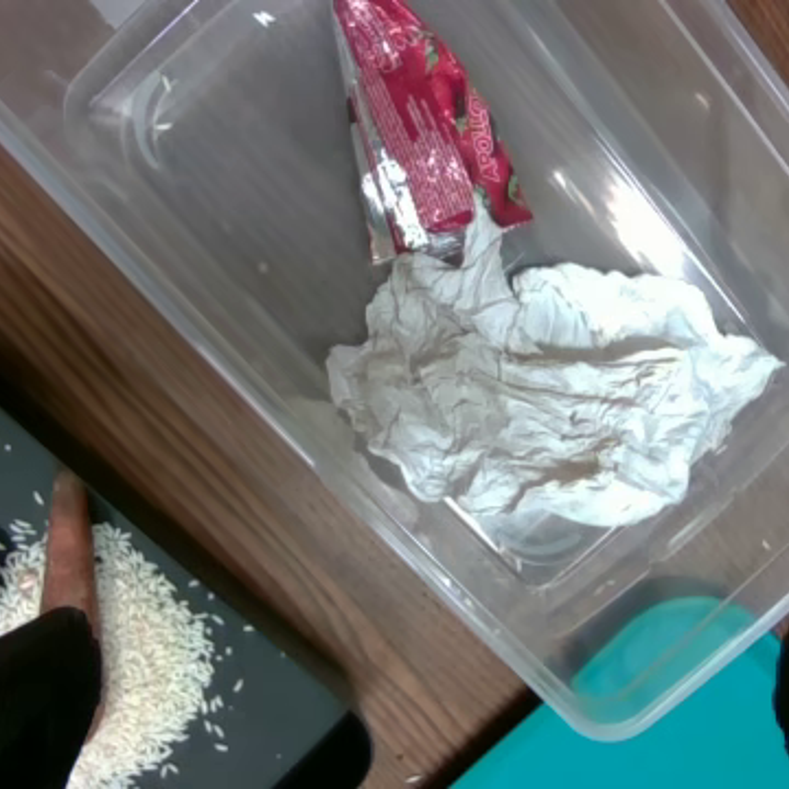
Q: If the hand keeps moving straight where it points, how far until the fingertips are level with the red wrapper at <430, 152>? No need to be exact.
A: Around 21 cm to go.
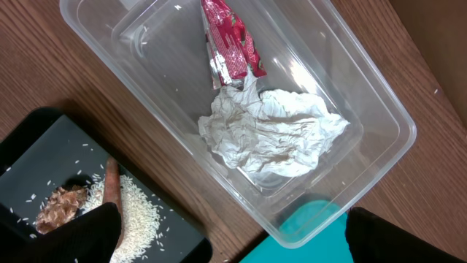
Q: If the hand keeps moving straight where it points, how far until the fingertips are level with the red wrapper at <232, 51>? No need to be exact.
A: Around 21 cm to go.
